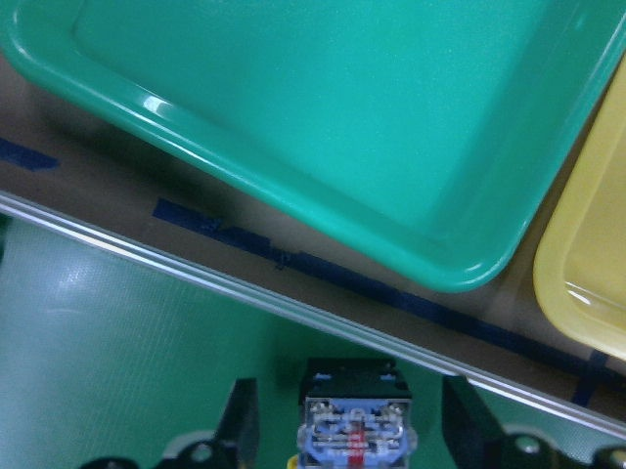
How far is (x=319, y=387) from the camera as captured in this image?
0.154 m

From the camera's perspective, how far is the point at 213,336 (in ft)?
0.533

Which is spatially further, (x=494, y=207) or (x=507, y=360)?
(x=507, y=360)

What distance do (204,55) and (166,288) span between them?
0.119 meters

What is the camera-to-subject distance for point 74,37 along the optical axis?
21.3 cm

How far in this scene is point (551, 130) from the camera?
20.4cm

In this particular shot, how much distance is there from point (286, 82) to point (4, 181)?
14.4cm

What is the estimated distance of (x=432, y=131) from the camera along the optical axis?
22.4cm

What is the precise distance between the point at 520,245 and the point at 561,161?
2.00 inches

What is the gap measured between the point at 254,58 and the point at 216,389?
0.494 ft

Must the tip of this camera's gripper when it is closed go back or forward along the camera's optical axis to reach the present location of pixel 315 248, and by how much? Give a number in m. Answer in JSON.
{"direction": "forward", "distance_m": 0.071}

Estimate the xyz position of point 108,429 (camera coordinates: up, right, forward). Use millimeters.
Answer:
(-70, -74, 163)

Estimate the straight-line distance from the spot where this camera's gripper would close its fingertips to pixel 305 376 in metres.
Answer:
0.017

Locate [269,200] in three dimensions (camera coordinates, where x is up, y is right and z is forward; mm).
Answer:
(15, -20, 200)

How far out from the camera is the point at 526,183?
204 millimetres

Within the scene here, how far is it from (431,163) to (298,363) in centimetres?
12.0

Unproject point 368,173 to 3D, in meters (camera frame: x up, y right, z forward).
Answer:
(0.030, 0.026, 0.225)

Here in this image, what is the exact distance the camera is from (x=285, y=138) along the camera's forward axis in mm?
222

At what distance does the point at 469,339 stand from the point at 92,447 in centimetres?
18.0

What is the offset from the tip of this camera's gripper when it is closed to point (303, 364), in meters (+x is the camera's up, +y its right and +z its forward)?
(0.010, -0.016, 0.006)

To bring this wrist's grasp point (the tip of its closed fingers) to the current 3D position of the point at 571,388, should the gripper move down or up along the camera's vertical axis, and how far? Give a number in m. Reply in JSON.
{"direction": "down", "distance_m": 0.026}

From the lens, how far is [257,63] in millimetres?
218

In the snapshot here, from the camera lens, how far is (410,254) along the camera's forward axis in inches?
8.04

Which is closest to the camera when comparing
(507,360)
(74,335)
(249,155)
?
(74,335)

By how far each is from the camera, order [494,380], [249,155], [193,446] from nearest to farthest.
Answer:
[193,446] < [494,380] < [249,155]

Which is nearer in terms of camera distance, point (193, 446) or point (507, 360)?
point (193, 446)

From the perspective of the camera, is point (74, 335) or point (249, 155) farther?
point (249, 155)
